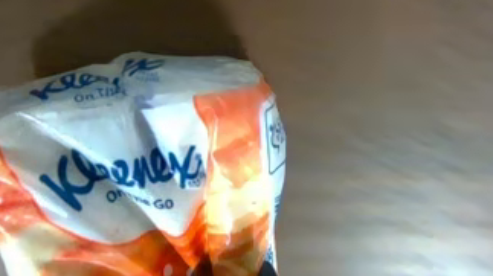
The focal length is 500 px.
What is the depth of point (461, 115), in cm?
10.3
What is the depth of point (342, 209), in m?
0.110
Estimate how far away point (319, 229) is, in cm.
11.2
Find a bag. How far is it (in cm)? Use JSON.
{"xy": [124, 153], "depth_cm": 8.2}
